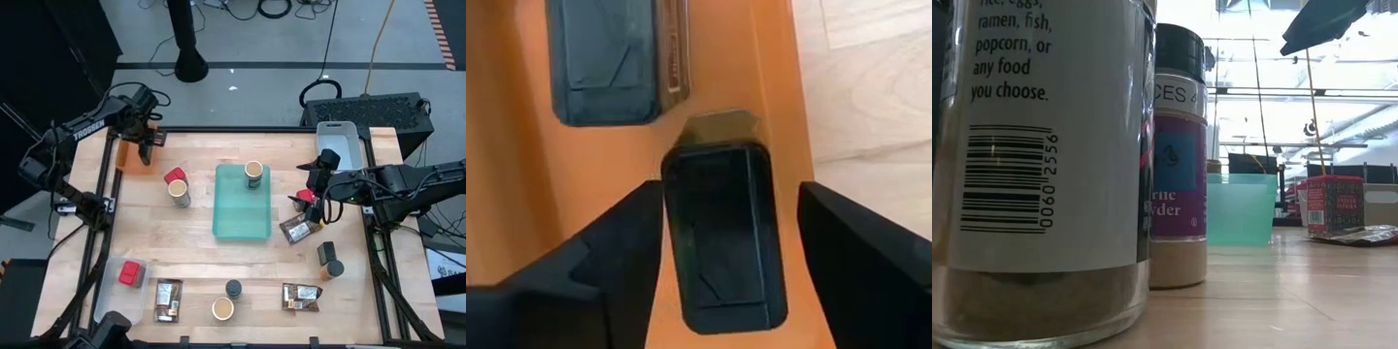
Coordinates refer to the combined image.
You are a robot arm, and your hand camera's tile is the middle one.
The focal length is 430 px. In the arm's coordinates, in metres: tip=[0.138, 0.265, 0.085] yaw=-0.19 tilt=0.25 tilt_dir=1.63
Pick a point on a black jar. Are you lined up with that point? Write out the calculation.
Black jar: at (719, 237)
Spot straight below the gripper: (729, 202)
Error right in the image ≈ -0.002 m
Error up in the image ≈ -0.010 m
Image right, in the arm's axes = (cos(yaw), sin(yaw)) = (cos(-0.19), sin(-0.19)) = (0.982, -0.189)
Image up, in the arm's axes = (-sin(yaw), cos(yaw)) = (0.189, 0.982)
Move = error right × image right + error up × image up = -0.002 × (0.982, -0.189) + (-0.010) × (0.189, 0.982) = (-0.004, -0.009) m
New position = tip + move = (0.138, 0.265) + (-0.004, -0.009) = (0.134, 0.256) m
Distance to move = √((-0.004)² + (-0.009)²) = 0.010 m
Lined up (within 0.02 m)? 0.010 < 0.02, so yes
